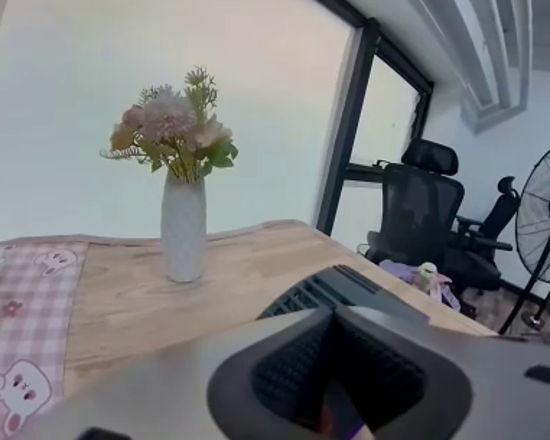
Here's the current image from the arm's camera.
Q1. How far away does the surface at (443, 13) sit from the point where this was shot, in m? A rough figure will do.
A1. Maybe 0.70 m.

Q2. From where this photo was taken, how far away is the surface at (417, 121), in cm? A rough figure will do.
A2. Roughly 145 cm.

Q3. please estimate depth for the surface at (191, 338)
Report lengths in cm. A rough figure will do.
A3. About 28 cm.

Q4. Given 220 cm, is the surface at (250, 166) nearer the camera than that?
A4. Yep.

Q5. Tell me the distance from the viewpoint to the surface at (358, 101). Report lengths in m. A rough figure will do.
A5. I'd say 1.03 m.

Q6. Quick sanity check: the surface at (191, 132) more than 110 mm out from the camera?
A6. Yep.

